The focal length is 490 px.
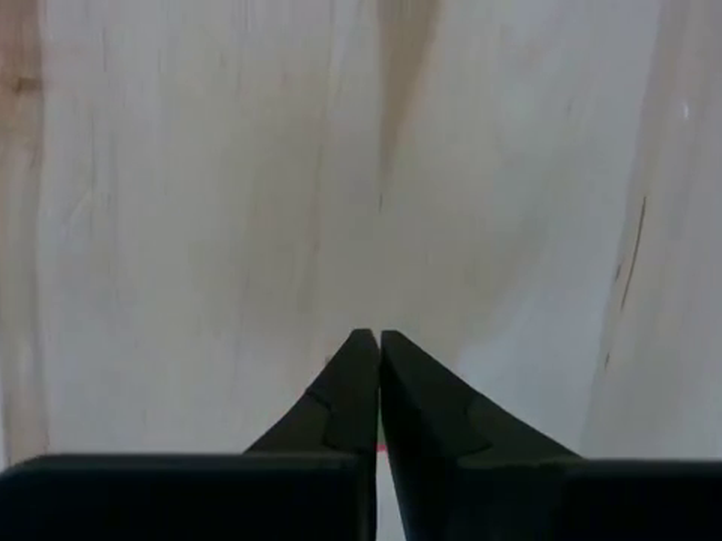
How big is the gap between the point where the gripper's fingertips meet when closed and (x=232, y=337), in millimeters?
48

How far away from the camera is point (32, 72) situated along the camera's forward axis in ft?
0.381

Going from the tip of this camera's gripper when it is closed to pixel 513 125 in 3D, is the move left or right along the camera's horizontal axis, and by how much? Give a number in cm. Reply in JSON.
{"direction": "right", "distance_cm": 3.9}

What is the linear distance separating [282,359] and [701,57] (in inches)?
5.67

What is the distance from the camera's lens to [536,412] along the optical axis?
155 mm

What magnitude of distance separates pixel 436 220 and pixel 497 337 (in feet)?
0.133

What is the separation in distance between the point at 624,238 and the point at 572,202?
0.020 metres

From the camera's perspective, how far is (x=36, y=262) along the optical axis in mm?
125

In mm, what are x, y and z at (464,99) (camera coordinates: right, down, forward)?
(27, -46, 133)

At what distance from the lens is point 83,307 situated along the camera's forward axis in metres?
0.129

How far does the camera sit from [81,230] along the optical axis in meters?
0.125

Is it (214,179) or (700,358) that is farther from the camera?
(700,358)

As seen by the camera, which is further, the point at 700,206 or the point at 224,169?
the point at 700,206

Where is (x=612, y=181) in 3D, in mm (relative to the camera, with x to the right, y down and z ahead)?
(72, -26, 144)

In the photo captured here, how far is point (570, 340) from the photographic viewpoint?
0.152 metres

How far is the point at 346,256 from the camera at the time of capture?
0.137 metres

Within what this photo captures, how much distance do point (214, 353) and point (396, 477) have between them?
7.2 cm

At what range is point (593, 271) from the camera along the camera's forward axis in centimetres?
14.8

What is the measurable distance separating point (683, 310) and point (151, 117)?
165mm

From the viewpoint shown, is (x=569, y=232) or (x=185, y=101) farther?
(x=569, y=232)

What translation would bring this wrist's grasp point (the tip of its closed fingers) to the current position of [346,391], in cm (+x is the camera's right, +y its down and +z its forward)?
(-0.5, -0.1, -3.5)

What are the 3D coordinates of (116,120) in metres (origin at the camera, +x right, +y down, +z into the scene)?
(-0.063, -0.039, 0.121)

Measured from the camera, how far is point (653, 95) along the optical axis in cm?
14.0

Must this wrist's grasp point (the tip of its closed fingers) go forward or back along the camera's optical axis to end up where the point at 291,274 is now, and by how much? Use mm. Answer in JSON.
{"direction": "forward", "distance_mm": 26}

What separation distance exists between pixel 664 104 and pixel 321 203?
0.328 ft
